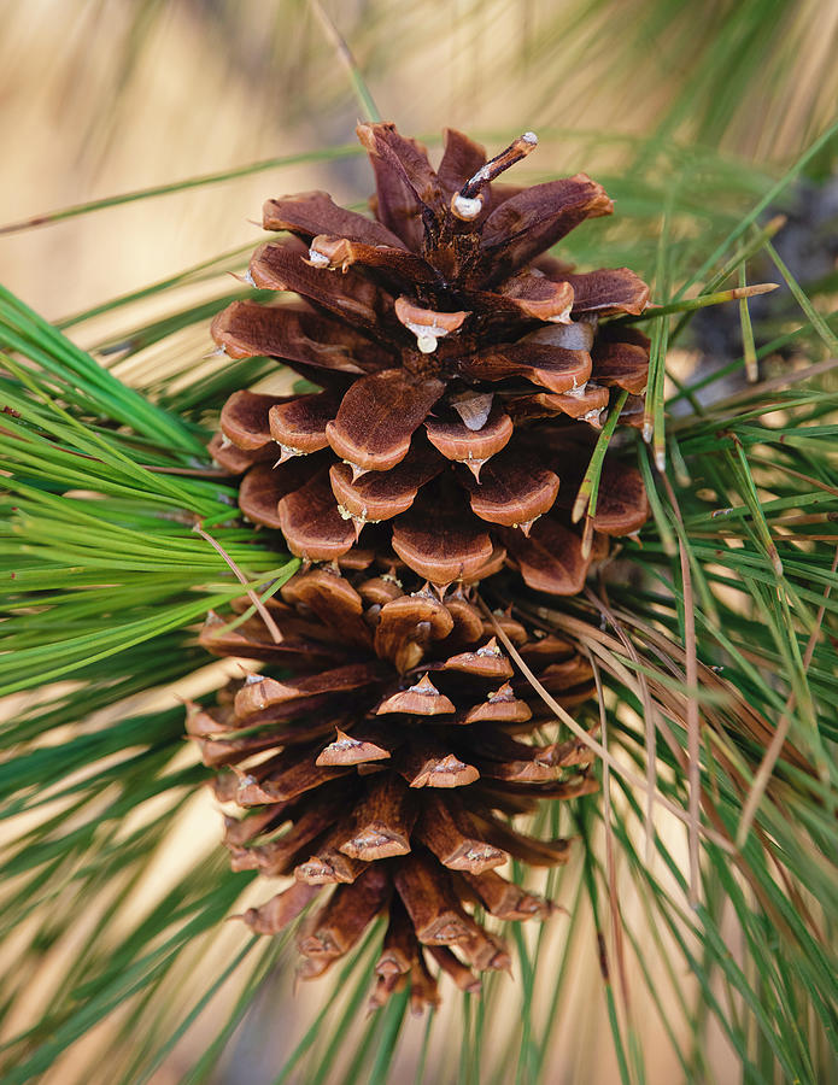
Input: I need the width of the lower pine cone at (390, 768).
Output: Around 7.4 cm across.
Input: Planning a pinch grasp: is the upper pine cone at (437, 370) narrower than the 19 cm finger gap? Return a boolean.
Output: true
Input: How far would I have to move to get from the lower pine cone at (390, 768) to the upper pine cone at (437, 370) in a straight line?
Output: approx 7.7 cm
